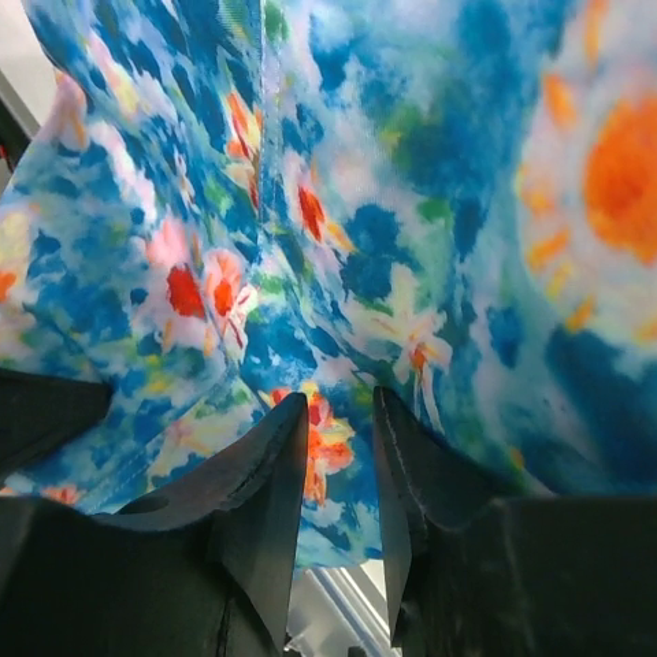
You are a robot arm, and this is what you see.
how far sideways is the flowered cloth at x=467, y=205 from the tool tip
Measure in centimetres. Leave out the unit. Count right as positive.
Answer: +2.3
